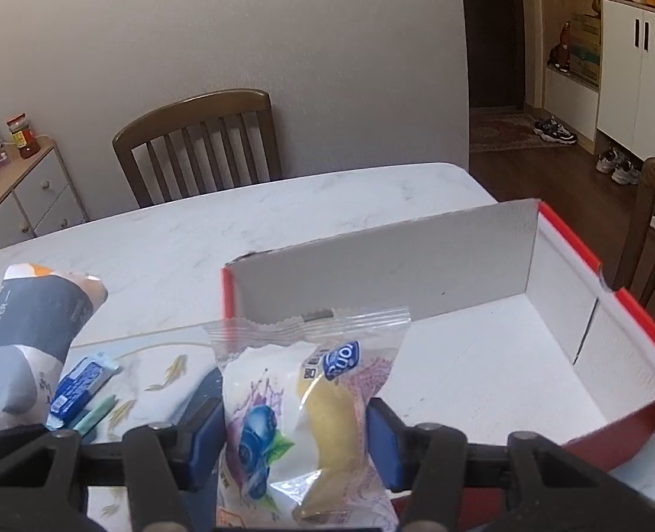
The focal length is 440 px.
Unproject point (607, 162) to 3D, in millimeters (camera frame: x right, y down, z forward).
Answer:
(1555, -601, 2042)

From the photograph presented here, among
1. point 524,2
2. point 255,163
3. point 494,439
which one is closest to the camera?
point 494,439

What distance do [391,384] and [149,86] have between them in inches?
44.04

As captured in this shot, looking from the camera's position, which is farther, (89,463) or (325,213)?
(325,213)

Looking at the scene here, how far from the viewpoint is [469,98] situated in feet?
9.12

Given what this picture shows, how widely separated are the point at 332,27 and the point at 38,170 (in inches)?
36.11

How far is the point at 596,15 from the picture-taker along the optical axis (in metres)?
1.93

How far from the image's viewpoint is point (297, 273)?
352mm

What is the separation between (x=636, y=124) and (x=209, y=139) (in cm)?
204.8

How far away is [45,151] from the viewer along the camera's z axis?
3.589 feet

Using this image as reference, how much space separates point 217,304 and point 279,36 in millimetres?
916

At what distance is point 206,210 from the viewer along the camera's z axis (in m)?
0.64

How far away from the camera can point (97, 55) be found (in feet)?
3.35

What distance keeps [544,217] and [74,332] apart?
0.36 meters

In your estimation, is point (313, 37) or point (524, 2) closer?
point (313, 37)

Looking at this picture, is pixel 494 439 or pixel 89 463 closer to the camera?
pixel 89 463

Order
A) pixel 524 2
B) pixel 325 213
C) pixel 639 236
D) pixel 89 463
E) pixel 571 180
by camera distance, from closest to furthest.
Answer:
pixel 89 463, pixel 325 213, pixel 639 236, pixel 571 180, pixel 524 2

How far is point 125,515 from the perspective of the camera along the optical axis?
0.915ft

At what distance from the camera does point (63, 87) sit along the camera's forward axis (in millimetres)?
1053

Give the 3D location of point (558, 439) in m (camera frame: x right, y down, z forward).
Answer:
(0.183, 0.129, 0.290)

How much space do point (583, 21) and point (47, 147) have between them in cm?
271.2

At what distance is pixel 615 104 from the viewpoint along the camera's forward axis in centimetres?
190.5

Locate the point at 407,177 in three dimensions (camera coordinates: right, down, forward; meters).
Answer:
(0.119, -0.131, 0.639)
